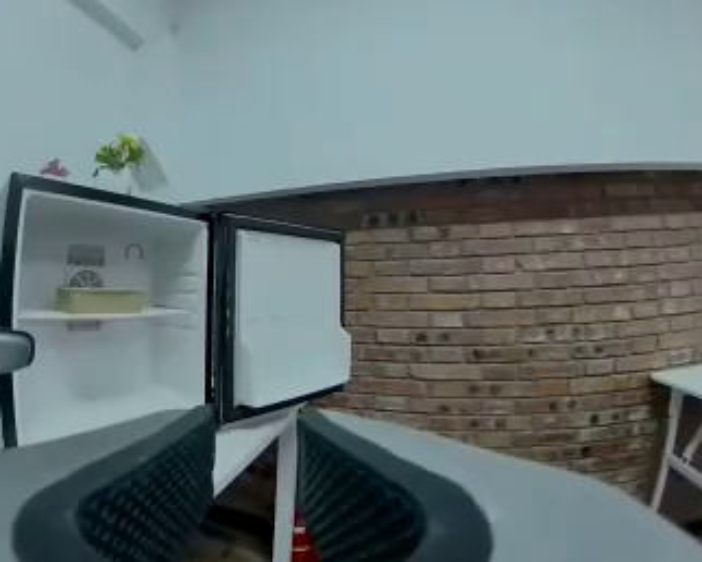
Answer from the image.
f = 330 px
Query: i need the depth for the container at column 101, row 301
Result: 18.5 in.
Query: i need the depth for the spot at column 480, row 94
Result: 39.1 in.
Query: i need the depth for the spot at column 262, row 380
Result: 25.9 in.
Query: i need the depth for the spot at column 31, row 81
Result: 22.5 in.
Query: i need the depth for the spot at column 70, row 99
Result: 27.9 in.
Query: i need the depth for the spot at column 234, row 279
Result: 25.4 in.
